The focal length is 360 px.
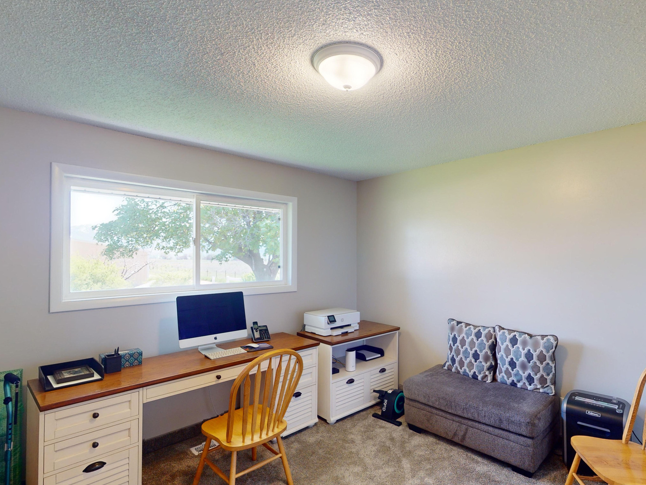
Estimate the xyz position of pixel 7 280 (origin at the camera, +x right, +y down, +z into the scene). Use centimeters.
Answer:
(-191, 24, 251)

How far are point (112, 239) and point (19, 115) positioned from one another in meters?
0.93

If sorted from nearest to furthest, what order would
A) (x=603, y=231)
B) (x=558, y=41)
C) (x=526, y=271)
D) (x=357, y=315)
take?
(x=558, y=41) < (x=603, y=231) < (x=526, y=271) < (x=357, y=315)

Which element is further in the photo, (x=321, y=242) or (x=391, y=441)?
(x=321, y=242)

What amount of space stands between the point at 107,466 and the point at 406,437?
6.74 feet

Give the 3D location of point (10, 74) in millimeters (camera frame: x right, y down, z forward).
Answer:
(-1549, -846, 2075)

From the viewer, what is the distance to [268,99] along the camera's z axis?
7.15ft

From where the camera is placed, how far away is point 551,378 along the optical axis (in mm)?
2499

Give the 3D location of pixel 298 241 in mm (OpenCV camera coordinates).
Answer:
(-223, -3, 3861)

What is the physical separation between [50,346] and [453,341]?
3038 mm

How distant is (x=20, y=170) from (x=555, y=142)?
12.3 ft

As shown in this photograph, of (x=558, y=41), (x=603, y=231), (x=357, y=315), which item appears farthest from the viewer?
(x=357, y=315)

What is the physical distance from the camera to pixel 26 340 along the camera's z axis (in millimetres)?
2555

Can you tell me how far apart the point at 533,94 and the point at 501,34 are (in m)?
0.67

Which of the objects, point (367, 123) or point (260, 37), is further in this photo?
point (367, 123)

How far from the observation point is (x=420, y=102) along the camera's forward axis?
83.5 inches

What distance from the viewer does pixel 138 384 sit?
230 cm

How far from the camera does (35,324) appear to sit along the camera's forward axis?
2.58 m

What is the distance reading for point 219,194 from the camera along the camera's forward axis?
3378 mm

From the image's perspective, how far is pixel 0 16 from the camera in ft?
5.17

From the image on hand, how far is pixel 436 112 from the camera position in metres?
2.25

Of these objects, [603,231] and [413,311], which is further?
[413,311]

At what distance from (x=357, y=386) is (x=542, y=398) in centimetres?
162
